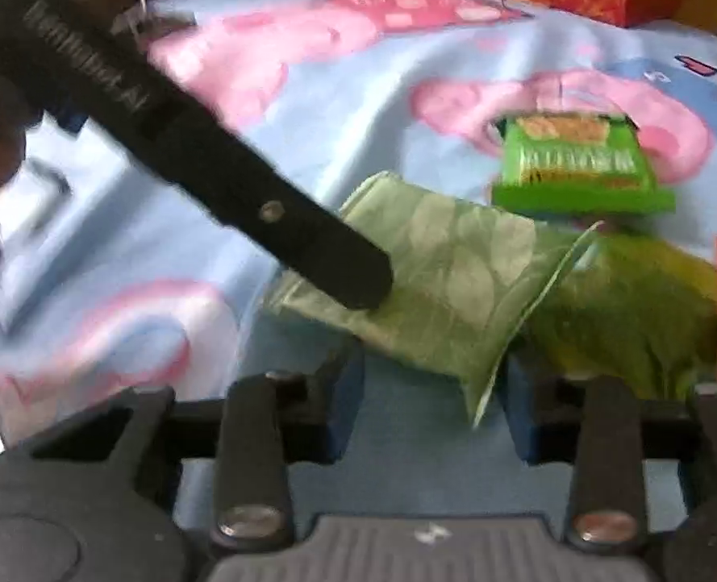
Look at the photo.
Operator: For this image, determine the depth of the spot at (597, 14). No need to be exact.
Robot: Around 17 inches.
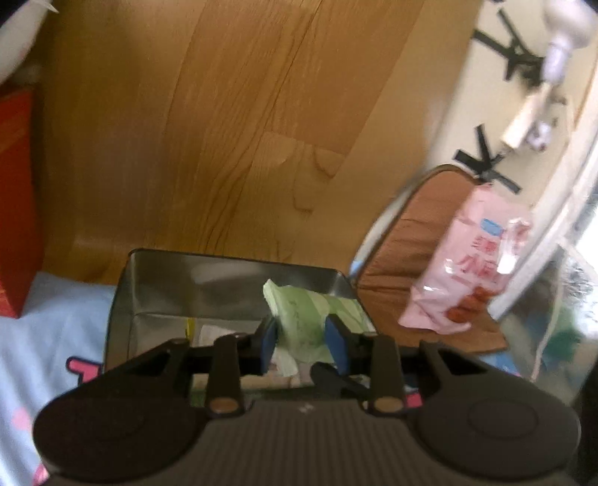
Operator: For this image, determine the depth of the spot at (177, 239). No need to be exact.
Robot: Around 11 inches.
